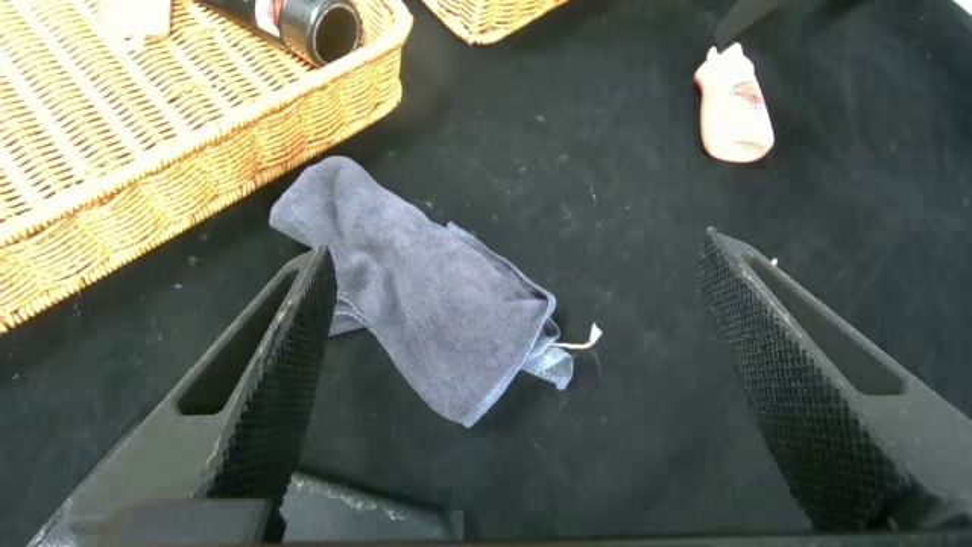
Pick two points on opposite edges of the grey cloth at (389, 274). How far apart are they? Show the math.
Real span ≈ 16.0 cm
Edges: (282, 195), (519, 371)
Apparent span = √((519 - 282)² + (371 - 195)²) = 295 px
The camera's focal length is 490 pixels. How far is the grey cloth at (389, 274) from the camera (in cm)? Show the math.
Distance = focal length × real span / apparent span = 490 × 16.0 / 295 = 26.6 cm
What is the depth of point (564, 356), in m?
0.27
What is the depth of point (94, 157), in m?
0.30
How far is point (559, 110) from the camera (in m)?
0.40
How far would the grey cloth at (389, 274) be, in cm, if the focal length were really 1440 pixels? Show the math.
Distance = focal length × real span / apparent span = 1440 × 16.0 / 295 = 78.1 cm
